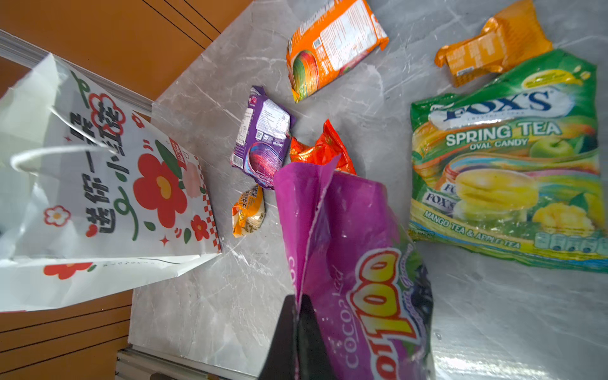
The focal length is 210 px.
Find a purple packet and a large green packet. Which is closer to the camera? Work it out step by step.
Purple packet: pixel (262, 137), depth ~ 34.5 cm
Large green packet: pixel (507, 197), depth ~ 17.3 cm
Compare the depths: 17.3 < 34.5
Closer: large green packet
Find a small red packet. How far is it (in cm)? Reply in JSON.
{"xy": [317, 155], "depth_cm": 27.4}
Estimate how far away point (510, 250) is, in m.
0.175
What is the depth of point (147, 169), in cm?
29.3
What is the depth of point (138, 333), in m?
0.536
